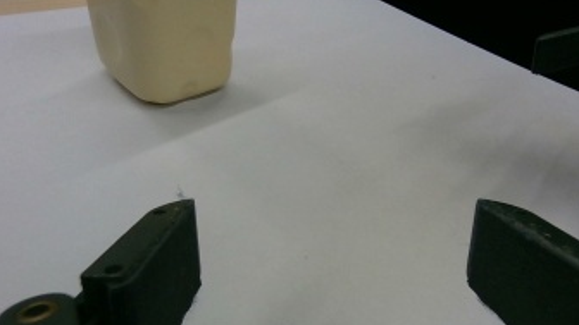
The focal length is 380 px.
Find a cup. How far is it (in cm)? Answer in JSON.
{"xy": [164, 40], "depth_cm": 24.1}
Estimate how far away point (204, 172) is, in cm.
24.1
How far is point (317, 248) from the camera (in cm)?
21.5
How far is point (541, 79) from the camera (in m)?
0.48
